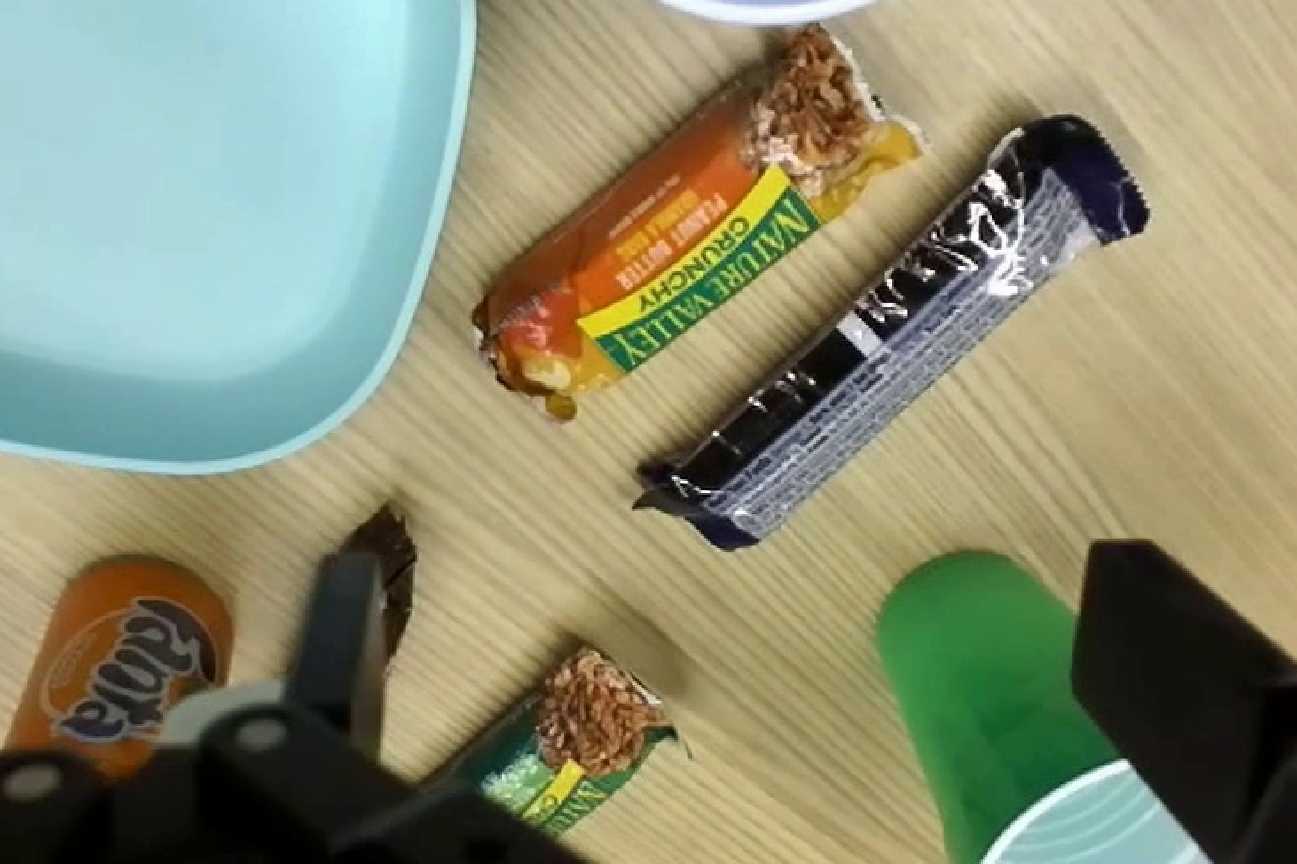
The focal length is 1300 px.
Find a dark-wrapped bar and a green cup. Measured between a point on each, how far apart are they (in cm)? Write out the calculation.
Dark-wrapped bar: pixel (902, 345), depth ≈ 36.7 cm
Green cup: pixel (966, 664), depth ≈ 38.8 cm
Offset across the image ≈ 9.7 cm
Depth offset = 38.8 - 36.7 = 2.1 cm
Distance = √(offset across the image² + depth offset²) = √(9.7² + 2.1²) = 9.9 cm
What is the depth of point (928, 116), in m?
0.36
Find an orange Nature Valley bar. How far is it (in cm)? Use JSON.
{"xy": [680, 247], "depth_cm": 34.2}
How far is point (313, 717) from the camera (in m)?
0.12
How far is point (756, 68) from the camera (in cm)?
34.7
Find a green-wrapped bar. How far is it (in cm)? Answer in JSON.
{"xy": [565, 740], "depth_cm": 42.4}
